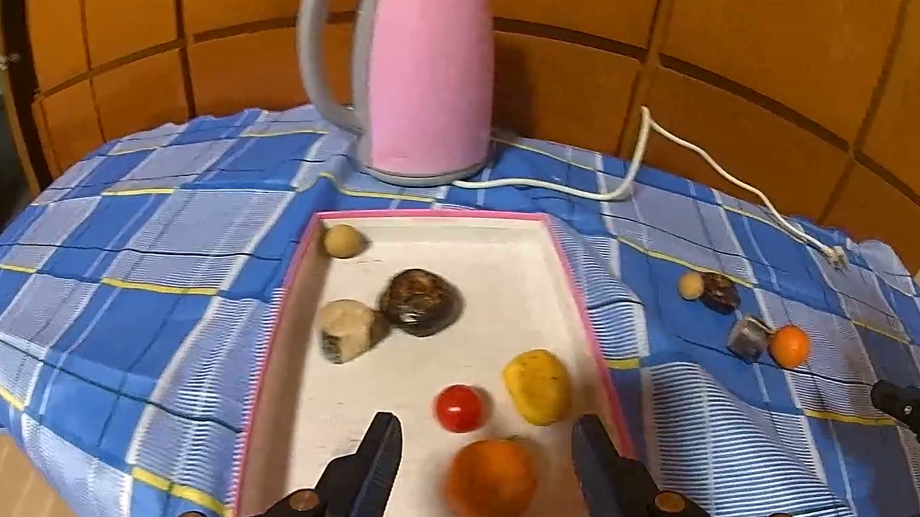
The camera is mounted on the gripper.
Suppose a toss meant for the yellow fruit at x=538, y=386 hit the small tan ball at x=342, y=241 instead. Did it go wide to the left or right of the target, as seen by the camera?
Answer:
left
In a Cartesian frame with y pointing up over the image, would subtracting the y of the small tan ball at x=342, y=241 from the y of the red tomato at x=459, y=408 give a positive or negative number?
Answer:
negative
